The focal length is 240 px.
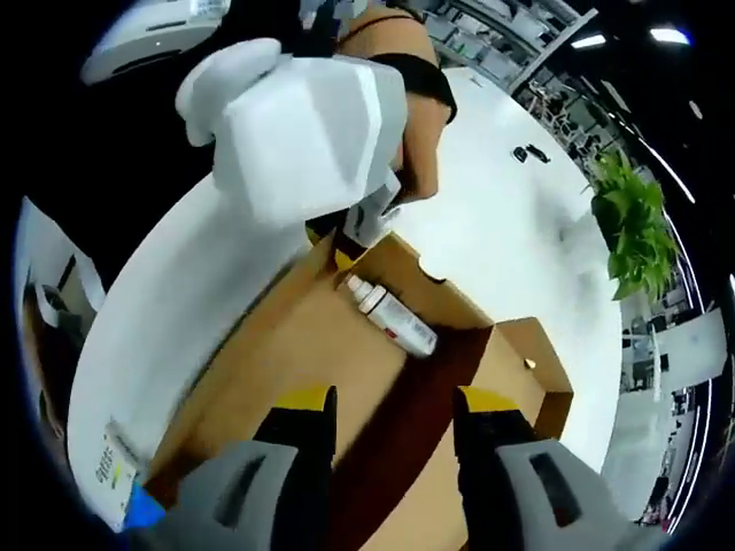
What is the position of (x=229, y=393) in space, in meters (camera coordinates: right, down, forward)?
(-0.150, 0.109, 0.179)

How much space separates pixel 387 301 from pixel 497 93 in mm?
1354

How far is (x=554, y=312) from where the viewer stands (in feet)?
1.299

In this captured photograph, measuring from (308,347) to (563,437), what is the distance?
1.680 feet

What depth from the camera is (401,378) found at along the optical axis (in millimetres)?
248

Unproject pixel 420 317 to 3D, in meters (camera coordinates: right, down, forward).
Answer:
(0.038, 0.040, 0.256)

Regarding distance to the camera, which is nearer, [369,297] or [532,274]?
[369,297]

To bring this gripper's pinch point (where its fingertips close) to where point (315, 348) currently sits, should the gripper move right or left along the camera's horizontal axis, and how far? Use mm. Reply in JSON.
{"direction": "left", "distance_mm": 81}

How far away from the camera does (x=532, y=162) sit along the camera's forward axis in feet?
2.062

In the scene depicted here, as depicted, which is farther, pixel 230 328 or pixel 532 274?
pixel 532 274

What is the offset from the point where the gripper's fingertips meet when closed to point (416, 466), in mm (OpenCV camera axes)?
(12, 85, 14)

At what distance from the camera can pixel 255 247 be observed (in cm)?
23.5

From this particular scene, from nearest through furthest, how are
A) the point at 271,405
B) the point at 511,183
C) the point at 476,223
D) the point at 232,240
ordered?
the point at 271,405 < the point at 232,240 < the point at 476,223 < the point at 511,183

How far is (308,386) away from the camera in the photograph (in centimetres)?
21.3

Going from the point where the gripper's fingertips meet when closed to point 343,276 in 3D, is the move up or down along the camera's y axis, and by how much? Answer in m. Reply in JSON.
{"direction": "up", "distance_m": 0.060}

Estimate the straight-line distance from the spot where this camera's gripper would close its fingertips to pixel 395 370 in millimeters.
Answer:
129

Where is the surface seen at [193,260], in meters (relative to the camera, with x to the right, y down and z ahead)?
(-0.208, -0.022, 0.202)

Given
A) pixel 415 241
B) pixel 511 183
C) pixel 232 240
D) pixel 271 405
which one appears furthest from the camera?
pixel 511 183

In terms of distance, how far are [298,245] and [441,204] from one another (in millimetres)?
229

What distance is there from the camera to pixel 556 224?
1.748 feet

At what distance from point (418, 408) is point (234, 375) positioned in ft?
0.583

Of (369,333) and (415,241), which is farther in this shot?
(415,241)

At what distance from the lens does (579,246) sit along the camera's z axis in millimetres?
445

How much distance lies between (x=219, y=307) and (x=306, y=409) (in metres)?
0.180

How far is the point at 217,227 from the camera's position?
8.78 inches

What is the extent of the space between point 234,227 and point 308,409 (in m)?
0.231

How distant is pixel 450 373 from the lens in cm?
20.3
